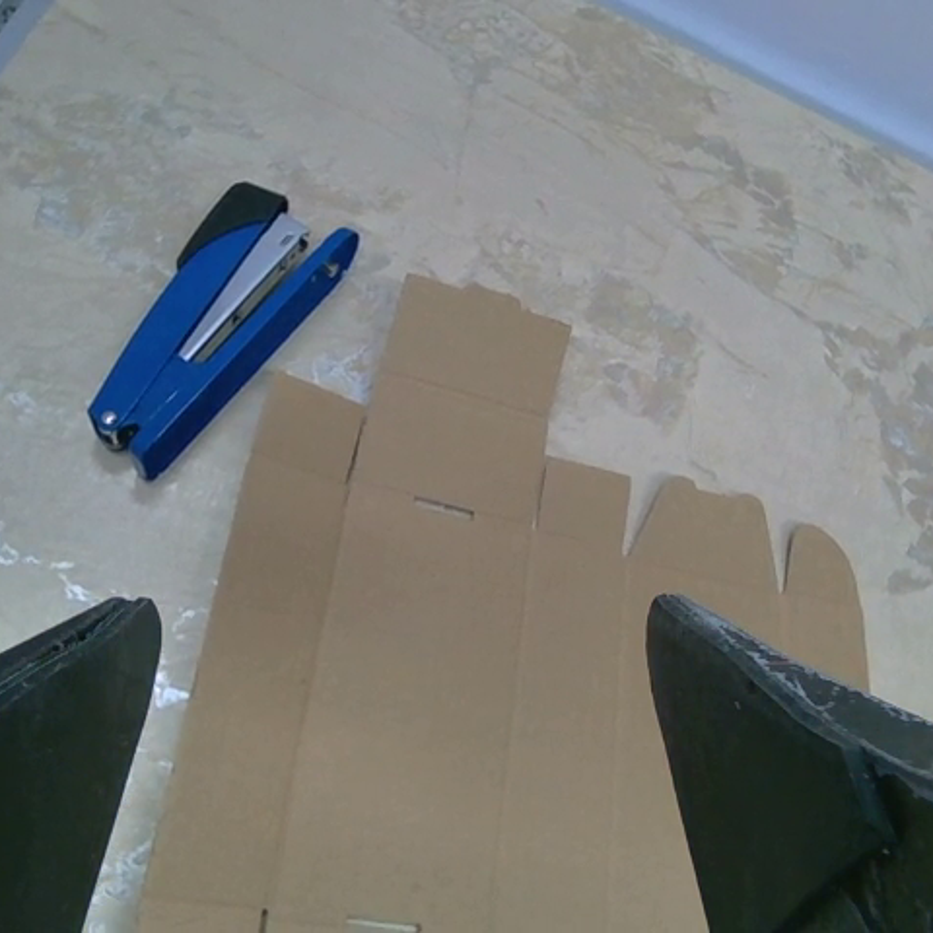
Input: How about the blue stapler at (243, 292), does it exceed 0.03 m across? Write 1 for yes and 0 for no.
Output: 1
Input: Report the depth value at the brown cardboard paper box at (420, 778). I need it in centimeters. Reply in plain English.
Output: The distance from the camera to the brown cardboard paper box at (420, 778) is 34.7 cm.
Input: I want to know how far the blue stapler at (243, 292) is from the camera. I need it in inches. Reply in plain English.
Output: In camera coordinates, the blue stapler at (243, 292) has a depth of 14.9 in.
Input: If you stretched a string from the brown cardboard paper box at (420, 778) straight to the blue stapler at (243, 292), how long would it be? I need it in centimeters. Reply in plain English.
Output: distance from the brown cardboard paper box at (420, 778) to the blue stapler at (243, 292) is roughly 22.6 cm
